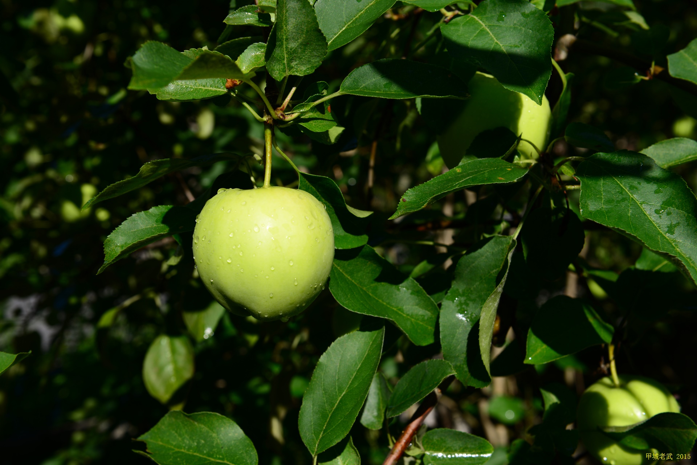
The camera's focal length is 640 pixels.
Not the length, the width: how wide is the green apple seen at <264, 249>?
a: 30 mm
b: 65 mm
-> b
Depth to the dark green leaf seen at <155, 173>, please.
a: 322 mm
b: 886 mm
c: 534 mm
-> a
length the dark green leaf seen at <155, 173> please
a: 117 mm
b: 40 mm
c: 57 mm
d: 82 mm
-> d
